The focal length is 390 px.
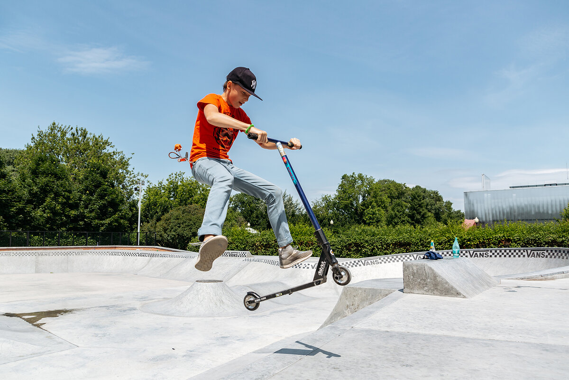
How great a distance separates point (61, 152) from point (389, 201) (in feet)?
182

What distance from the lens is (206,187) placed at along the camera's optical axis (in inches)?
2424

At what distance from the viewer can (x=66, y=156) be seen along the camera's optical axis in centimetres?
5388

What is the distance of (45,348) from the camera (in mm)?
7316

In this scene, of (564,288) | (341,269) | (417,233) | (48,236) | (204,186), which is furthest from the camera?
(204,186)

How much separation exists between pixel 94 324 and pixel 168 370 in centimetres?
464

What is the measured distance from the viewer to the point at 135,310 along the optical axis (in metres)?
11.8

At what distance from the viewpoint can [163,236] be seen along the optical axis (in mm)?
45281

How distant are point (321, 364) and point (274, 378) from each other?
1.73 ft

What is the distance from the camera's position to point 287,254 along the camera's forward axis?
3.90m

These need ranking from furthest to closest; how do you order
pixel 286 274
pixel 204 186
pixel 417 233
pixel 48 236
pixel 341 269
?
1. pixel 204 186
2. pixel 48 236
3. pixel 417 233
4. pixel 286 274
5. pixel 341 269

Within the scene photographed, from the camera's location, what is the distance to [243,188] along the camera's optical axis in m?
4.01

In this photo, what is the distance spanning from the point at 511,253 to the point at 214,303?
15.4m

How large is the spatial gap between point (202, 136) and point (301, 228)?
24288mm

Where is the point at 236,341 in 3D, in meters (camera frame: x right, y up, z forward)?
(-0.99, -3.14, 8.06)

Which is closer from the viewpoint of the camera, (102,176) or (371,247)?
(371,247)

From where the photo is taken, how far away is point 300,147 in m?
4.11

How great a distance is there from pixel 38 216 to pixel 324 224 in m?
39.4

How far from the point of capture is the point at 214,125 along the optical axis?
12.1ft

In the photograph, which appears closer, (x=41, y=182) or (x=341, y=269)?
(x=341, y=269)

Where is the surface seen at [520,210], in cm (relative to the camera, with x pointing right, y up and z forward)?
(3013, -266, 4950)

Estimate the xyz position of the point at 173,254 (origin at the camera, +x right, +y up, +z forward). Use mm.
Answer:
(-7931, -4600, 27703)
